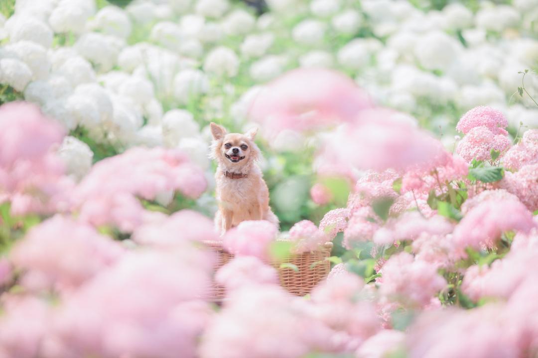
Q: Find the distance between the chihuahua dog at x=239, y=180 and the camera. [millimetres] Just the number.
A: 2363
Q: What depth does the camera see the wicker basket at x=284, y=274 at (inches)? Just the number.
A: 84.0
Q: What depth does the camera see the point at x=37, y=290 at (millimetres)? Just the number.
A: 1333
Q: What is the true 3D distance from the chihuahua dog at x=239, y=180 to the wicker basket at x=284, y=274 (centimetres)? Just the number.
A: 35.5
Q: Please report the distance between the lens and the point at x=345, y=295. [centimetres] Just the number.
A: 137.8
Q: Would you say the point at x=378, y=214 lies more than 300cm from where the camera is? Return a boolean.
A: False
